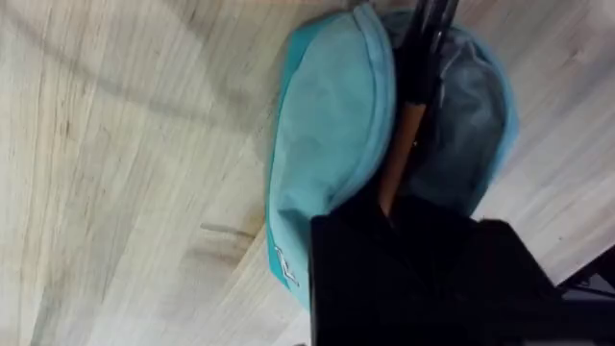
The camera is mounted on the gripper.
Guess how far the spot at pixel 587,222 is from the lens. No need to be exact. Approximately 13 inches.
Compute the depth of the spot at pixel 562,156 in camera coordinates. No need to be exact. That's 11 inches.
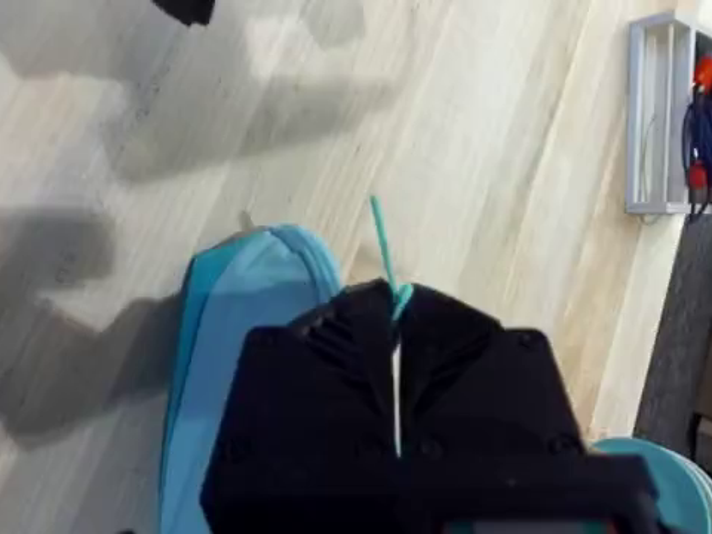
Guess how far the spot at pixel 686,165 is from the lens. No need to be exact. Approximately 19 inches.
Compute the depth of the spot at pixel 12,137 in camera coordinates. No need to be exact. That's 9 inches.
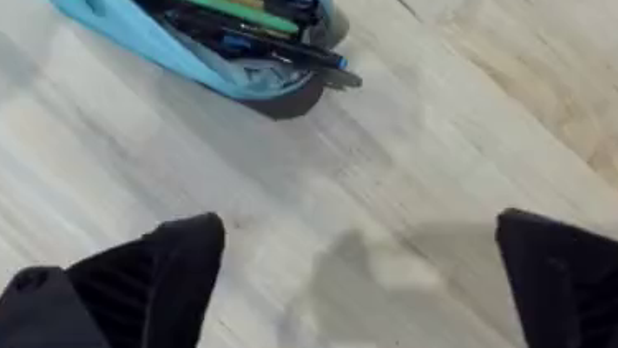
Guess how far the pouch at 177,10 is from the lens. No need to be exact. Approximately 18 inches.
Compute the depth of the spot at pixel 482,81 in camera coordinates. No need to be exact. That's 18 inches.
